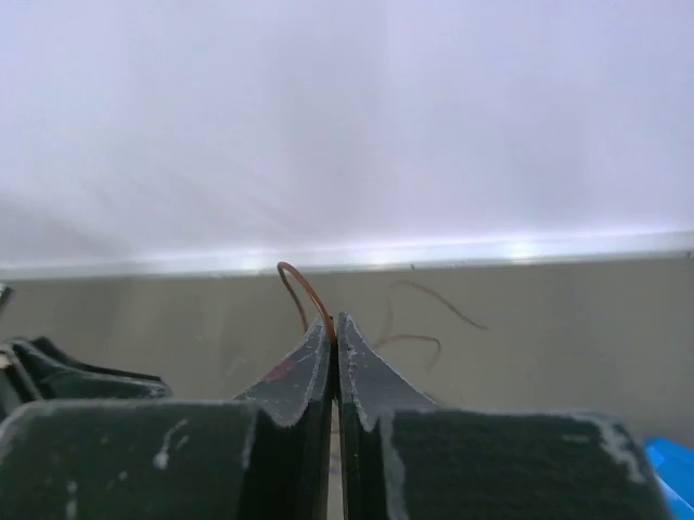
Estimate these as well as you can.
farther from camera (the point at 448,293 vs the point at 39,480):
the point at 448,293
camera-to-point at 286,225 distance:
22 inches
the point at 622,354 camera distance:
18 inches
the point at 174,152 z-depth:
17 inches
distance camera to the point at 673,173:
17 inches
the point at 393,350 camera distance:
20 inches
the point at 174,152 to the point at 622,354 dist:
21 inches
